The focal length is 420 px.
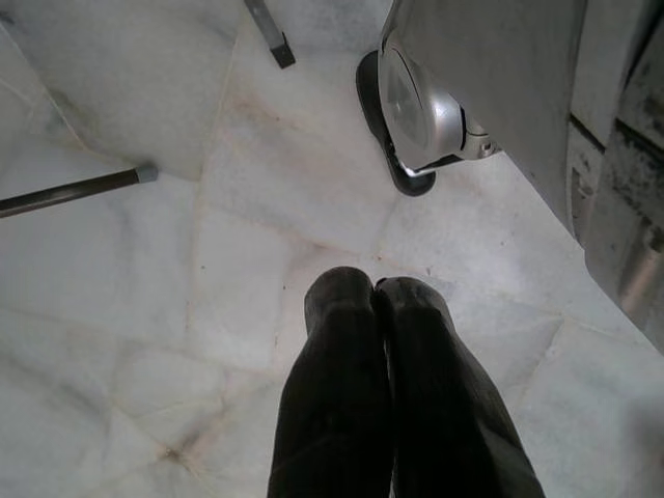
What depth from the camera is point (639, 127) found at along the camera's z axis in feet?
0.396

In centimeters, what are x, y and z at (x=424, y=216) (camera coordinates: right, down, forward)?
(12.9, -4.9, 60.9)

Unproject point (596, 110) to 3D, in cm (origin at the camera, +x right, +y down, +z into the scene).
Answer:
(8.6, -4.6, 13.8)

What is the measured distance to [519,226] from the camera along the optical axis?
0.608 metres

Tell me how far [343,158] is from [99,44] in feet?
1.170

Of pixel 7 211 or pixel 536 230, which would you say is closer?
pixel 7 211

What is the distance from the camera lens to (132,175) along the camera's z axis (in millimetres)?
571

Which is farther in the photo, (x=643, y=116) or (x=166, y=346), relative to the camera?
(x=166, y=346)

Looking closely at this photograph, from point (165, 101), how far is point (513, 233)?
524 mm

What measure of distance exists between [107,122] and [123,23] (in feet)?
0.432

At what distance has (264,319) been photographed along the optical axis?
0.671 m

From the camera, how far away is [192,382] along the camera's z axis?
71.2 cm

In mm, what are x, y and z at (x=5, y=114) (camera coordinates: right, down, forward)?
(-461, -190, 584)

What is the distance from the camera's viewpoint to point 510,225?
0.608 metres

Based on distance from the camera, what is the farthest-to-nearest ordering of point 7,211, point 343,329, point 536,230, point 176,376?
point 176,376 → point 536,230 → point 7,211 → point 343,329

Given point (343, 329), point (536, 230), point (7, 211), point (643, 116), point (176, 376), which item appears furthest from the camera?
point (176, 376)

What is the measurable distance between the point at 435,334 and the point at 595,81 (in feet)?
0.373

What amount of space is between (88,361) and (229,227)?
353 millimetres

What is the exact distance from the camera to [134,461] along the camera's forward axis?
775mm

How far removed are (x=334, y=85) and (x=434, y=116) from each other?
0.334 m

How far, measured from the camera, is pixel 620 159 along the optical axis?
5.24 inches

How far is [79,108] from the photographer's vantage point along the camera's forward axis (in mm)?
578
